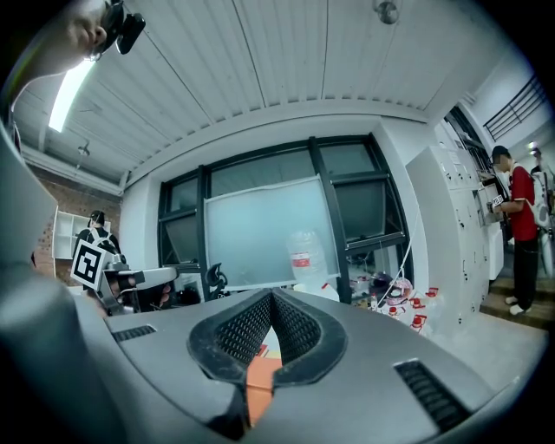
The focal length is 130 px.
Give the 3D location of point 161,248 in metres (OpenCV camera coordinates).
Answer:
(-1.773, 0.406, 1.629)

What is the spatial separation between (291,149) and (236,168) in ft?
2.749

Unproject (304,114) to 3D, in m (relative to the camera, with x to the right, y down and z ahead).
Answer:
(0.337, -1.271, 1.278)

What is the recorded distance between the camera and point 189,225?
5.601ft

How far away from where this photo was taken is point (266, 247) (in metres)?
1.498

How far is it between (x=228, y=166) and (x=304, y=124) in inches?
47.39

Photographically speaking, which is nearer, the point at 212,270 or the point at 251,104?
the point at 212,270

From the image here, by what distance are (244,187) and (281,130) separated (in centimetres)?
87.3

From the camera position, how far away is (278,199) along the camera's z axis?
155.9cm

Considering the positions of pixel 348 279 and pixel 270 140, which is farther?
pixel 270 140

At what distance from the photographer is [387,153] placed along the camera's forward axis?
1.263 meters

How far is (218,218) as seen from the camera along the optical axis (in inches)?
64.42

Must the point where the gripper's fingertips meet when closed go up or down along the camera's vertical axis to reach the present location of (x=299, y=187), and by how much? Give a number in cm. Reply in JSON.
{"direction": "up", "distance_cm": 47.3}

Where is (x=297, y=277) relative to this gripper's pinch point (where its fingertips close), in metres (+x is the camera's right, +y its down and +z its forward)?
(0.166, 0.359, 0.812)

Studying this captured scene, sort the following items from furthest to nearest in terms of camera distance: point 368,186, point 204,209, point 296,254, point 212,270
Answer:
point 204,209 > point 368,186 > point 212,270 > point 296,254

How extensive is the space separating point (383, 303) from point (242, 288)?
5.330ft

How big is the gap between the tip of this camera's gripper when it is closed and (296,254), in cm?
83.1

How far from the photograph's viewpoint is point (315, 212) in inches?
58.43

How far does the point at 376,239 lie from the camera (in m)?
1.254

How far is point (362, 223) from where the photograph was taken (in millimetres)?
1523

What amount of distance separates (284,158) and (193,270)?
6.435 ft

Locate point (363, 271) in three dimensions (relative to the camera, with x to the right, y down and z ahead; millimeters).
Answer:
(1259, 715, 1619)

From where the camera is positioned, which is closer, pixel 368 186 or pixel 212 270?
pixel 212 270

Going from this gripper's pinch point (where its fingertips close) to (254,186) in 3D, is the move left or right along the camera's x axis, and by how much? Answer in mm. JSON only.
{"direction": "left", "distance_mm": 287}

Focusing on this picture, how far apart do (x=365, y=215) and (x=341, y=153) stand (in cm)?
93.6

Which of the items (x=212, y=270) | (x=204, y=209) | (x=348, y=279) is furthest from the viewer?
(x=204, y=209)

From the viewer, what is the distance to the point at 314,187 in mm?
1527
